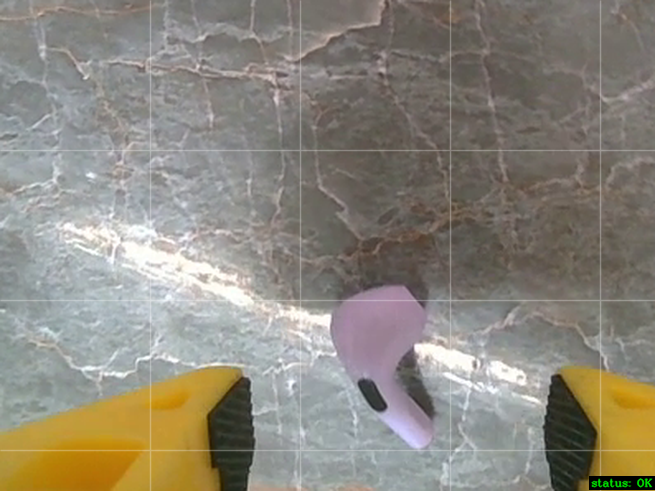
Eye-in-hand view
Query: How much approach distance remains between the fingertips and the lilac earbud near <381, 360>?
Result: Approx. 1.1 cm
